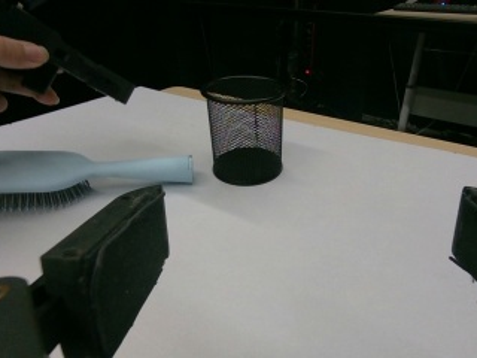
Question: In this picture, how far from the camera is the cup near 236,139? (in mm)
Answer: 329

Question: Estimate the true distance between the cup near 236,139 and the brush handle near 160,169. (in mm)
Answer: 88

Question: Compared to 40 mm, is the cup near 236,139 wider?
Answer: yes

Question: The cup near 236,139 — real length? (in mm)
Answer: 126

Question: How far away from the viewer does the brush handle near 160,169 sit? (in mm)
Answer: 340

